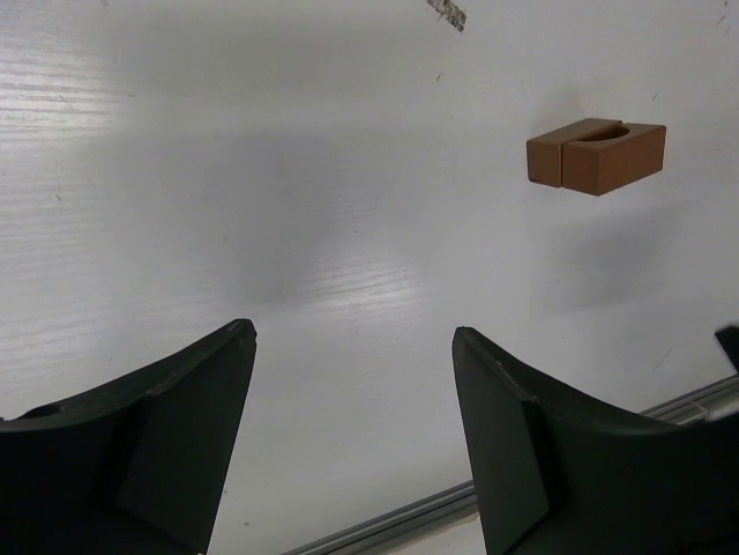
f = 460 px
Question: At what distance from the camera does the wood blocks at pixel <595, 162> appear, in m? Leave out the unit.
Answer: 0.275

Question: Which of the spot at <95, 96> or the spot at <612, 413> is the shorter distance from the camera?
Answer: spot at <612, 413>

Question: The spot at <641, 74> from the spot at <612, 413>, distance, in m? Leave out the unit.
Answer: 0.359

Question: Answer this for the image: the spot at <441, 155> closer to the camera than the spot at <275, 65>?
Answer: no

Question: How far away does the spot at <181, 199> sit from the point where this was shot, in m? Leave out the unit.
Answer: 0.233

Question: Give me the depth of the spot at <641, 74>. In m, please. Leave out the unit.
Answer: 0.340

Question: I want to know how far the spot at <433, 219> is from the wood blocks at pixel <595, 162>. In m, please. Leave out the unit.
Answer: 0.104

